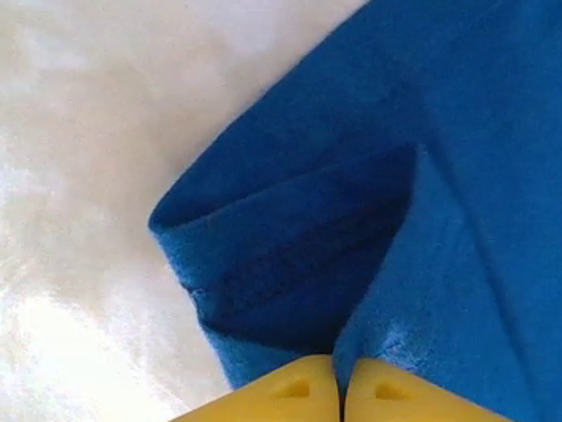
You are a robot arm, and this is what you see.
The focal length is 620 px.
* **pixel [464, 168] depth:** 14 cm
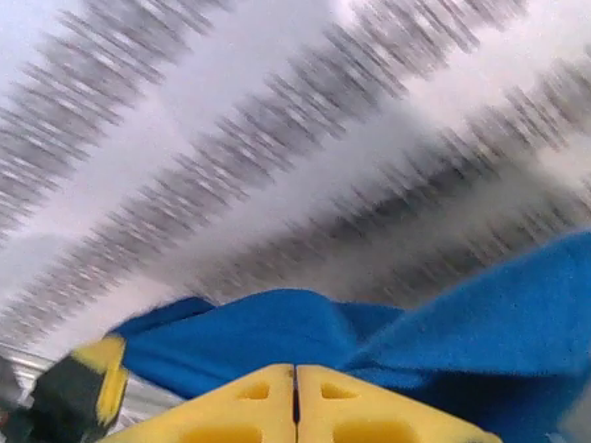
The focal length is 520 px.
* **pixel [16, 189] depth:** 49 cm
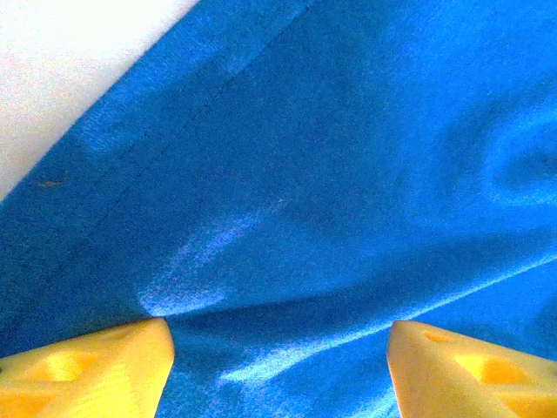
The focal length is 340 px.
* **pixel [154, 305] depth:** 8 cm
